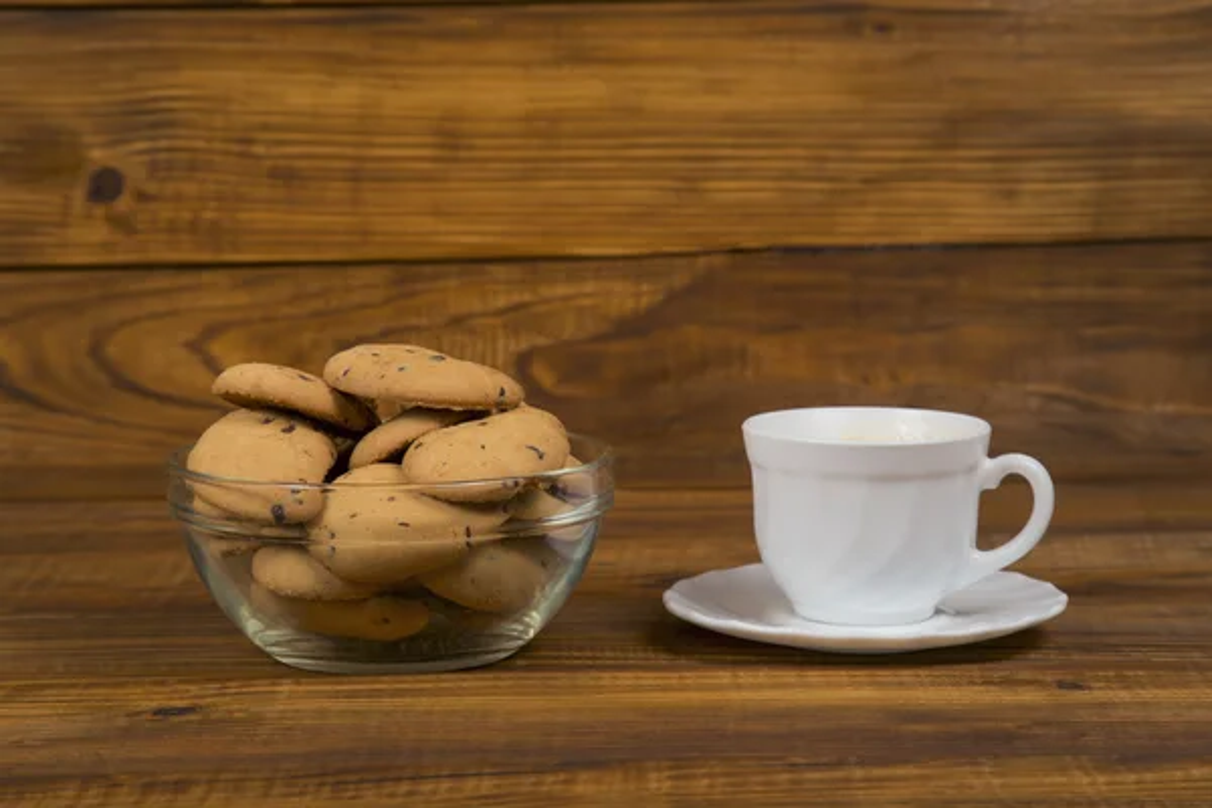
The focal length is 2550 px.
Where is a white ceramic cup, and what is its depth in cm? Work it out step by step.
Pixel: (881, 510)
Edge pixels: (756, 506), (1051, 514)
Size in pixels = √((1051 - 756)² + (514 - 506)²) = 295 px
Physical size ≈ 10.7 cm
Distance from the camera = focal length × physical size / size in pixels = 2550 × 10.7 / 295 = 92.5 cm
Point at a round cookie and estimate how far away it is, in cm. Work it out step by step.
Pixel: (392, 528)
Edge pixels: (310, 530), (503, 522)
Size in pixels = √((503 - 310)² + (530 - 522)²) = 193 px
Physical size ≈ 6.6 cm
Distance from the camera = focal length × physical size / size in pixels = 2550 × 6.6 / 193 = 87.2 cm
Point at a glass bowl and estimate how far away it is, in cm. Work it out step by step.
Pixel: (394, 560)
Edge pixels: (196, 568), (588, 556)
Size in pixels = √((588 - 196)² + (568 - 556)²) = 392 px
Physical size ≈ 13.6 cm
Distance from the camera = focal length × physical size / size in pixels = 2550 × 13.6 / 392 = 88.5 cm
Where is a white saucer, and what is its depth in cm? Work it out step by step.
Pixel: (782, 625)
Edge pixels: (665, 604), (1057, 613)
Size in pixels = √((1057 - 665)² + (613 - 604)²) = 392 px
Physical size ≈ 14.5 cm
Distance from the camera = focal length × physical size / size in pixels = 2550 × 14.5 / 392 = 94.3 cm
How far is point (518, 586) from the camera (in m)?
0.886
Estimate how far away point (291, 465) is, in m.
0.874
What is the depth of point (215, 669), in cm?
91.2
